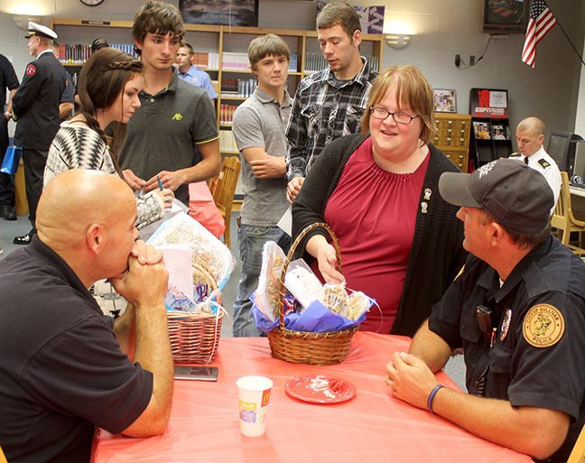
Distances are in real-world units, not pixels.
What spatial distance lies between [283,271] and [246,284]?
4.95 ft

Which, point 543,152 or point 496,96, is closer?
point 543,152

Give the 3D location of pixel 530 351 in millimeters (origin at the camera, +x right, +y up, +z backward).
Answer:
(497, -251, -1101)

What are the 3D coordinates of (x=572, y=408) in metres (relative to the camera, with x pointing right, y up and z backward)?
(0.55, -0.35, -1.04)

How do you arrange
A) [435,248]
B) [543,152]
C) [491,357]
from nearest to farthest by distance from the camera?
[491,357], [435,248], [543,152]

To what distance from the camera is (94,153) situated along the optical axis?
170cm

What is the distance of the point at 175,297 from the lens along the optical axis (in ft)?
4.66

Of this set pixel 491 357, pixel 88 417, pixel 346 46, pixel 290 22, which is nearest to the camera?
pixel 88 417

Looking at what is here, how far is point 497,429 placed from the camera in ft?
3.59

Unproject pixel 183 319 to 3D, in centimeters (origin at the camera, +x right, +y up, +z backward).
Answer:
(-28, -23, -136)

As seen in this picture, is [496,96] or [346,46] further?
[496,96]

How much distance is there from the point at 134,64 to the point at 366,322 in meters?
1.25

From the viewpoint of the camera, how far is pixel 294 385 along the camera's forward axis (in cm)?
129

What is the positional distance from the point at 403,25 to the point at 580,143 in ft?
10.7

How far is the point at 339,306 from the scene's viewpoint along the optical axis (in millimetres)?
1487

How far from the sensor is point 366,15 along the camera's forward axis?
7590 millimetres

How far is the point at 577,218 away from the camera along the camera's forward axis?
5789 millimetres

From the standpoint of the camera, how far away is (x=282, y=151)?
117 inches

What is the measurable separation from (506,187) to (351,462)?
71 cm

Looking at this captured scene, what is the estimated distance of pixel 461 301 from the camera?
1489mm

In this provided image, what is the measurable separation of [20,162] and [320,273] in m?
6.33

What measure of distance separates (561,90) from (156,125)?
7.98 meters

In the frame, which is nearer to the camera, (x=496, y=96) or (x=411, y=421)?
(x=411, y=421)
